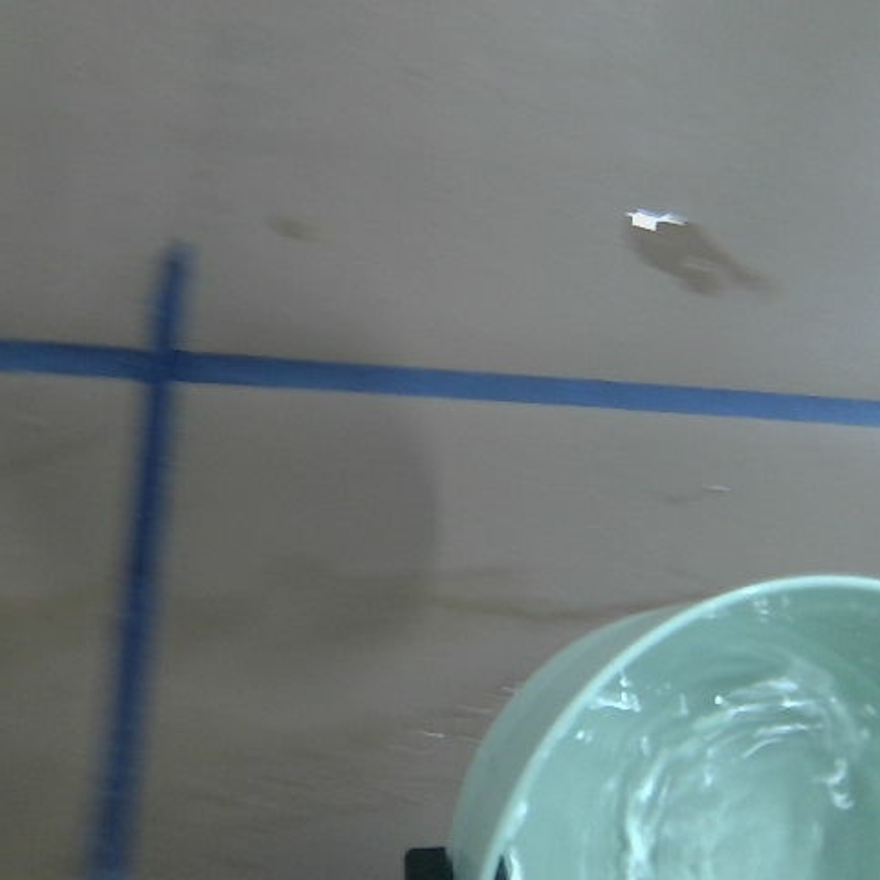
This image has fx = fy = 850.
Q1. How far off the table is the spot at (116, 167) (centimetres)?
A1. Around 0.0cm

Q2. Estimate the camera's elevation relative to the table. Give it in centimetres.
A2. Around 27.1cm

